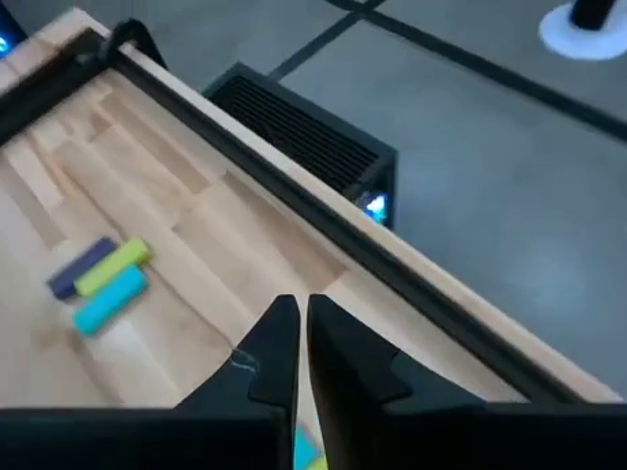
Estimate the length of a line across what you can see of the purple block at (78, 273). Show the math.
Physical size ~ 7.7 cm
Edges: (53, 294), (115, 243)
Apparent size = sqrt((115 - 53)**2 + (294 - 243)**2) = 80 px
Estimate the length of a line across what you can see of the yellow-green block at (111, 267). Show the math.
Physical size ~ 7.8 cm
Edges: (77, 290), (145, 245)
Apparent size = sqrt((145 - 77)**2 + (290 - 245)**2) = 82 px
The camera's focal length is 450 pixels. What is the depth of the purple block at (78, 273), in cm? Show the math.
Depth = focal length * physical size / apparent size = 450 * 7.7 / 80 = 43.3 cm
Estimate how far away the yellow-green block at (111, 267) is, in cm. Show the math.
Depth = focal length * physical size / apparent size = 450 * 7.8 / 82 = 42.8 cm
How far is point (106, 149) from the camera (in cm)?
53.5
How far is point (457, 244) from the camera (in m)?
1.269
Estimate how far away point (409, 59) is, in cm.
166.4
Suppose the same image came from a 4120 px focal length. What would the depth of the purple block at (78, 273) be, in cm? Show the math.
Depth = focal length * physical size / apparent size = 4120 * 7.7 / 80 = 396.6 cm
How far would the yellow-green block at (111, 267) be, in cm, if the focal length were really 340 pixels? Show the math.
Depth = focal length * physical size / apparent size = 340 * 7.8 / 82 = 32.3 cm
